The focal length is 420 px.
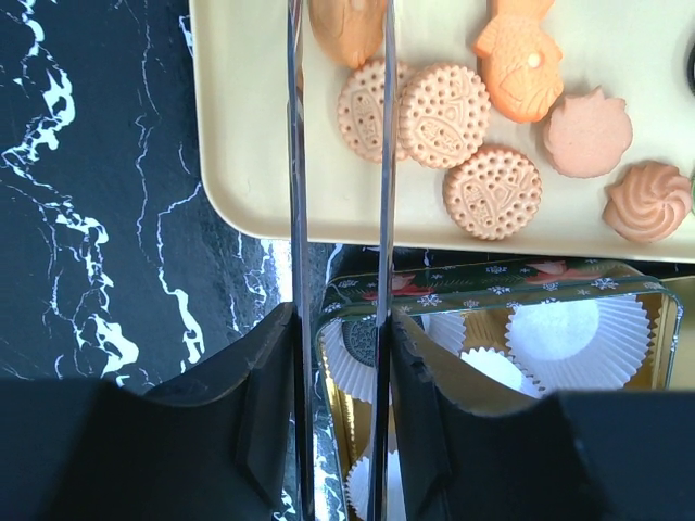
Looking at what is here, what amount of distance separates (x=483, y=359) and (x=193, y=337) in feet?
0.580

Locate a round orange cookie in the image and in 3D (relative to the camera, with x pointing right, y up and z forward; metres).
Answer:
(362, 110), at (0.006, 0.075, 0.205)

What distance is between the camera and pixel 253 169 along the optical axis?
22.8cm

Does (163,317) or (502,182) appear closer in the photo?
(502,182)

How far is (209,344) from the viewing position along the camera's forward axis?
27.1cm

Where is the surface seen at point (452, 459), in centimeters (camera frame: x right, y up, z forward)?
(1.5, -2.9, 6.2)

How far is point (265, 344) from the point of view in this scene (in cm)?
10.4

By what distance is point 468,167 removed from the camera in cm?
21.1

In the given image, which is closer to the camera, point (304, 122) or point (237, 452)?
point (237, 452)

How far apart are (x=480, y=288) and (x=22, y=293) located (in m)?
0.278

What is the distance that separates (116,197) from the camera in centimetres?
24.1

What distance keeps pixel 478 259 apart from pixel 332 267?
8.3cm

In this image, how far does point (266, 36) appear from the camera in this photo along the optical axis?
205 mm

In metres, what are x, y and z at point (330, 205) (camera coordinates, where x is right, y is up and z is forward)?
(-0.010, 0.032, 0.232)

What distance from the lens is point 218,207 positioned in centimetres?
22.5

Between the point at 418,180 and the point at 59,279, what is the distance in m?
0.227

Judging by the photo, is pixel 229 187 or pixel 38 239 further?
pixel 38 239

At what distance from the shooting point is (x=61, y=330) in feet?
0.898
